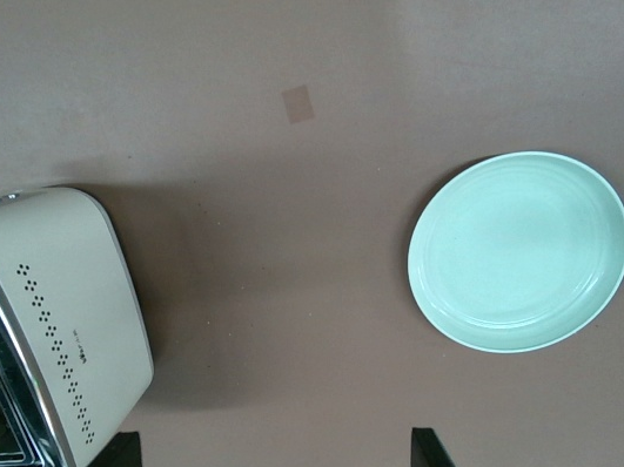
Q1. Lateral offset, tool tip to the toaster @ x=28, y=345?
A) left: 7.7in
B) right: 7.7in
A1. A

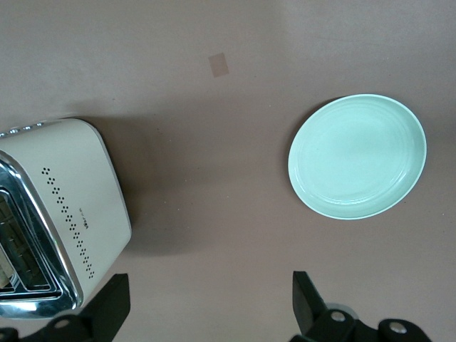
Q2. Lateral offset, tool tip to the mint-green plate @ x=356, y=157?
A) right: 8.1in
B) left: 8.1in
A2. A

